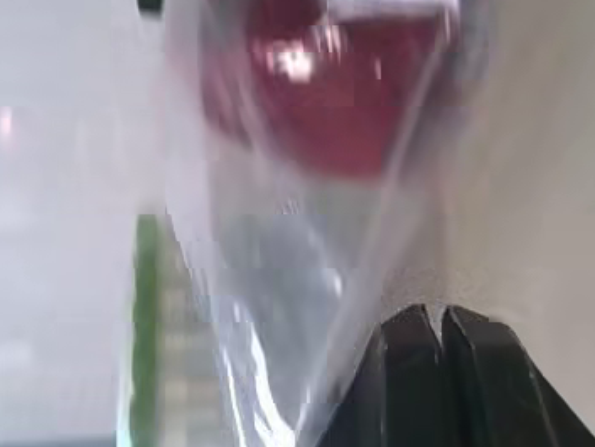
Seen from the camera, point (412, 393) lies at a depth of 7 cm.
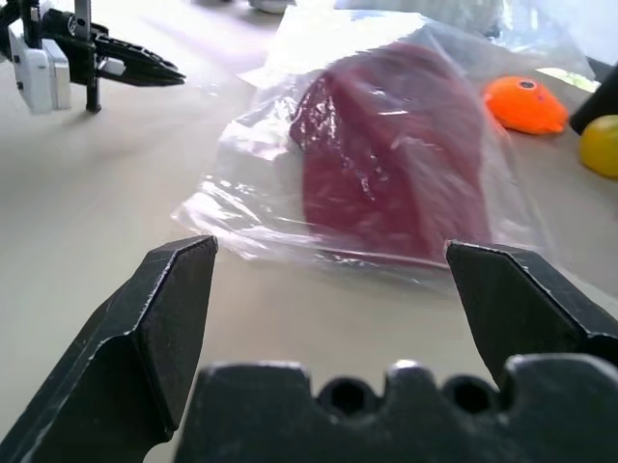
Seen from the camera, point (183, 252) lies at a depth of 8 cm.
